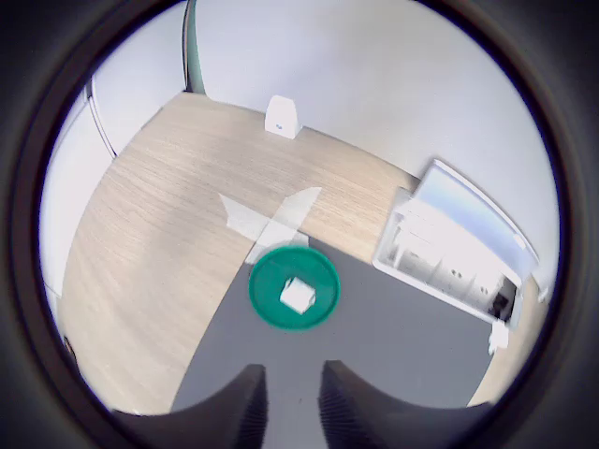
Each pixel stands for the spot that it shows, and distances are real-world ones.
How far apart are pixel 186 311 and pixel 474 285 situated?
0.357 metres

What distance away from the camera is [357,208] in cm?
29.3

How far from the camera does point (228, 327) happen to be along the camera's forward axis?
0.234m

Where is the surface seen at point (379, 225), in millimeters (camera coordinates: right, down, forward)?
(85, -7, 286)

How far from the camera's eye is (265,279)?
0.828 feet

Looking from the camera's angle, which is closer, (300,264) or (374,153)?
(300,264)

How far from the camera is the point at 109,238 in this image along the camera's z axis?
0.845 ft

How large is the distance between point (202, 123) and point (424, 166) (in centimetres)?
31.4

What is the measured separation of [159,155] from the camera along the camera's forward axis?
0.314 metres

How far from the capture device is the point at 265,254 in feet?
0.845

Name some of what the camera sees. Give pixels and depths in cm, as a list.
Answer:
- green lid (267, 304): 24.3 cm
- white terminal (298, 296): 23.9 cm
- white wedge (281, 117): 30.4 cm

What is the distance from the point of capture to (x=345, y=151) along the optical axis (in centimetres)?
32.5

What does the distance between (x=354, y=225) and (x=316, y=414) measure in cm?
21.6

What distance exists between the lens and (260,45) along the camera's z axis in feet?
0.692

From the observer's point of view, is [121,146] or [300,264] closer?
[300,264]

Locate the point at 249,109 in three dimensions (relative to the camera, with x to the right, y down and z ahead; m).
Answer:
(-0.077, -0.178, 0.340)

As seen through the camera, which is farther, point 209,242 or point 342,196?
point 342,196

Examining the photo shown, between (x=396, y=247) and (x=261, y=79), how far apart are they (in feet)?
0.843
